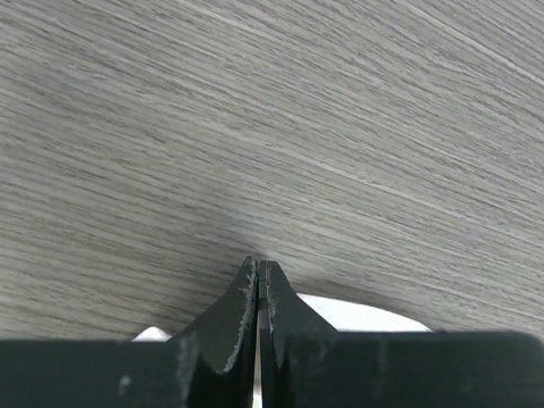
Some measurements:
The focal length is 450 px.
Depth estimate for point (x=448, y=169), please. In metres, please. The camera is 0.179 m from point (x=448, y=169).
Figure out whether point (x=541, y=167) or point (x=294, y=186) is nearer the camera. Pretty sure it's point (x=294, y=186).
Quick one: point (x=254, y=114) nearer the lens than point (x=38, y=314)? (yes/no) no
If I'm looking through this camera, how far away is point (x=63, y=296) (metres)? Maybe 0.135 m.
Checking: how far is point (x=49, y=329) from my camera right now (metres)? Approximately 0.134 m.
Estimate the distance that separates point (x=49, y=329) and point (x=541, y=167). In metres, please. Estimated: 0.202 m.
